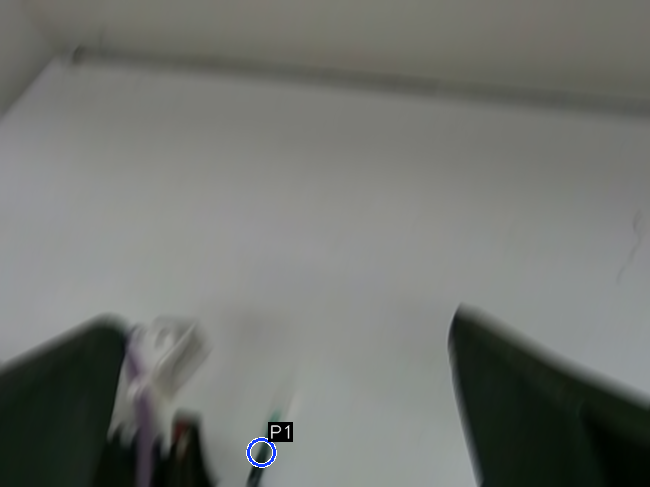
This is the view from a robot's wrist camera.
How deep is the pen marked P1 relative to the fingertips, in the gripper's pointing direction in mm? 93
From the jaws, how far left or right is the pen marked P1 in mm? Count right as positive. -30
